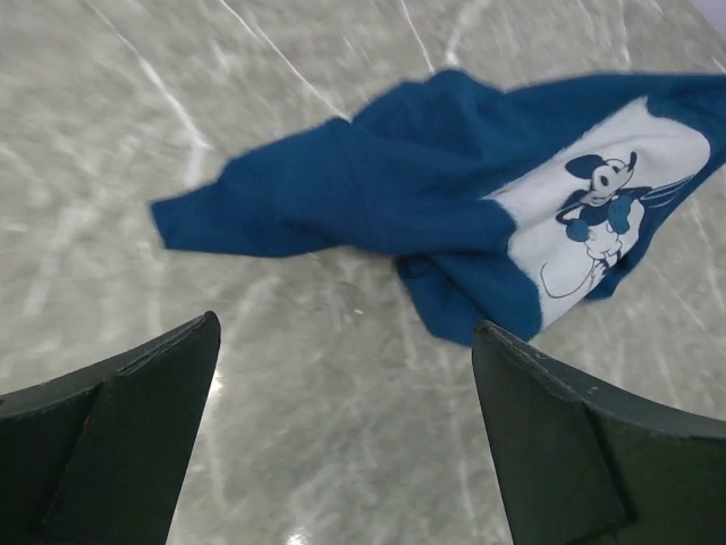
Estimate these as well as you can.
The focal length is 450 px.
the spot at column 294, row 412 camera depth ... 0.319 meters
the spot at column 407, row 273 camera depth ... 0.362 meters
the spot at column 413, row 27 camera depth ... 0.451 meters
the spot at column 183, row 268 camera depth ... 0.333 meters
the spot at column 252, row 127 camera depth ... 0.379 meters
